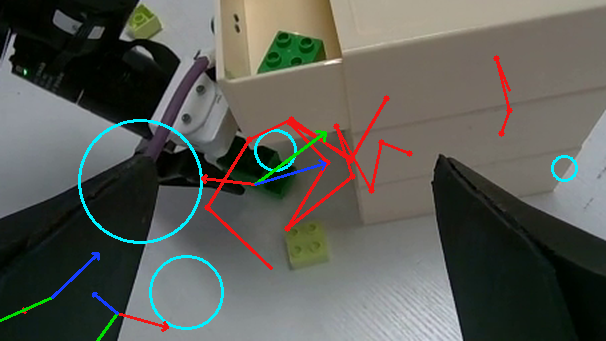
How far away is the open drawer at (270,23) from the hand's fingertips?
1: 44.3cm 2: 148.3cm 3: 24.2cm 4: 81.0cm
3: 24.2cm
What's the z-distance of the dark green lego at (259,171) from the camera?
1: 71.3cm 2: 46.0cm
2: 46.0cm
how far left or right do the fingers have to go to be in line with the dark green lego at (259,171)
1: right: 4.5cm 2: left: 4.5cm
2: left: 4.5cm
